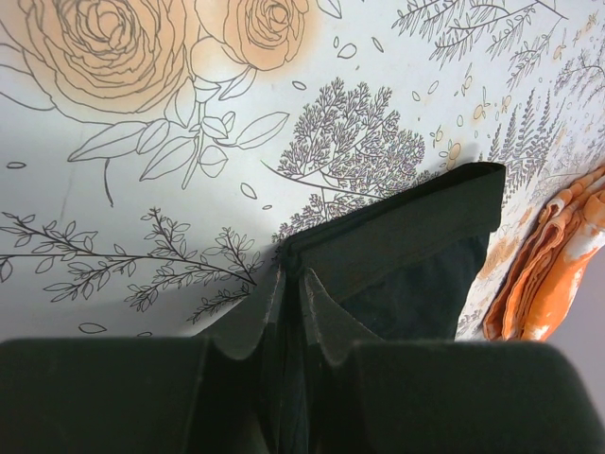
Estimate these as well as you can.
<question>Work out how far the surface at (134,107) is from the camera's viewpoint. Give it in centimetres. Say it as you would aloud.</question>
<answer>Nine centimetres</answer>
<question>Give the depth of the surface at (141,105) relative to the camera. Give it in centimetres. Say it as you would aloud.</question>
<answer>Nine centimetres</answer>
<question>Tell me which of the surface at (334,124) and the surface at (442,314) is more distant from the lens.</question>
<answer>The surface at (442,314)</answer>
